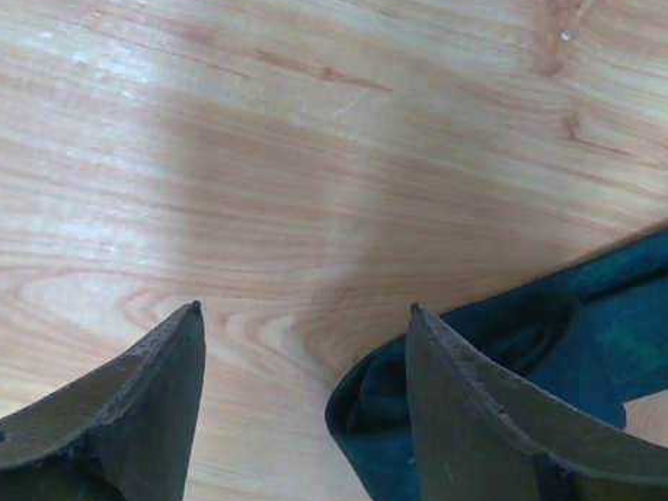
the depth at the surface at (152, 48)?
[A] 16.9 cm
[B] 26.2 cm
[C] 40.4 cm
[A]
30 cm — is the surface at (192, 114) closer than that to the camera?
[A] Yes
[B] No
[A]
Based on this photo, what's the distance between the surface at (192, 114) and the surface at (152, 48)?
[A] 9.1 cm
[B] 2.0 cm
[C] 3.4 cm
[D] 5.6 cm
[B]
